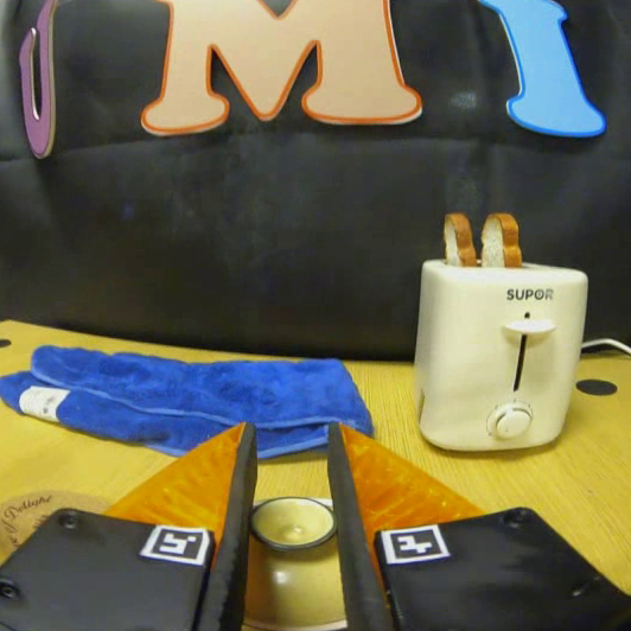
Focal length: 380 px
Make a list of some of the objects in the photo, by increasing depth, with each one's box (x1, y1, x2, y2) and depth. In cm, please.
white toaster: [414, 260, 588, 451]; 23.6 cm
bread slice: [444, 213, 477, 267]; 32.0 cm
bread slice: [482, 213, 522, 268]; 32.3 cm

